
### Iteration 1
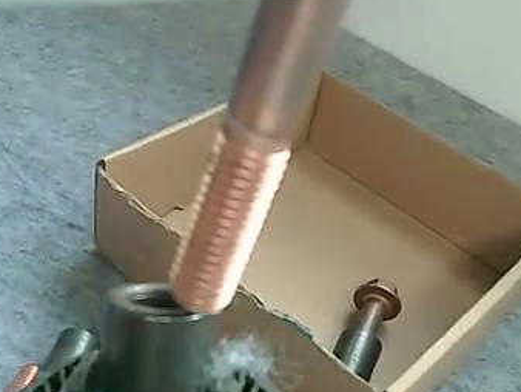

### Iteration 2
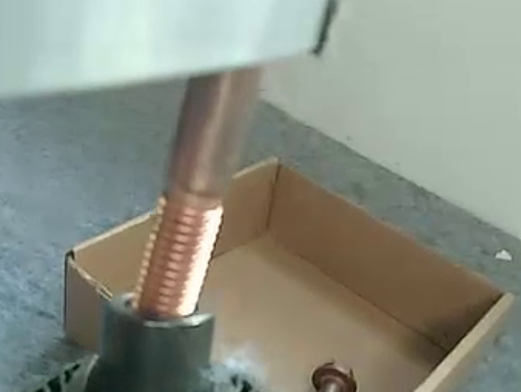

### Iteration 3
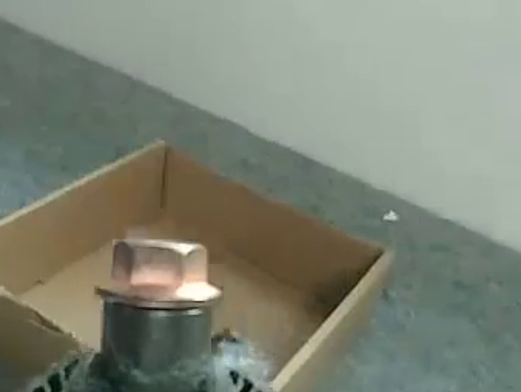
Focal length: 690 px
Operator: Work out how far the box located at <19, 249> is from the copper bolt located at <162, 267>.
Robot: 24.7 cm
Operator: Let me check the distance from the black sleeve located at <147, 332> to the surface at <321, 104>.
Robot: 42.6 cm
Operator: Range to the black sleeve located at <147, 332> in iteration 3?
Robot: 10.2 cm
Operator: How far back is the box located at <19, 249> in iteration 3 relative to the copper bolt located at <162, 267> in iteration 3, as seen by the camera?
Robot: 22.4 cm
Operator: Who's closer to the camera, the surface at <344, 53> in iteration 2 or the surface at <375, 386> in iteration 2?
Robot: The surface at <375, 386> in iteration 2
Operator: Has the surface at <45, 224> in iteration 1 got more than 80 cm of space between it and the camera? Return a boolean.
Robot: False
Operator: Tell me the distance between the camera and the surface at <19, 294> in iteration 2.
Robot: 34.8 cm
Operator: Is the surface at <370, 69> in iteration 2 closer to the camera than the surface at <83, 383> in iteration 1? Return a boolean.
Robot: False
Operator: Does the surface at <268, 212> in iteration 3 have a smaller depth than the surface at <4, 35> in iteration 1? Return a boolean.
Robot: True
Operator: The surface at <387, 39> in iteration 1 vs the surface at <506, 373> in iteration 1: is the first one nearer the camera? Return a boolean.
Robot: False
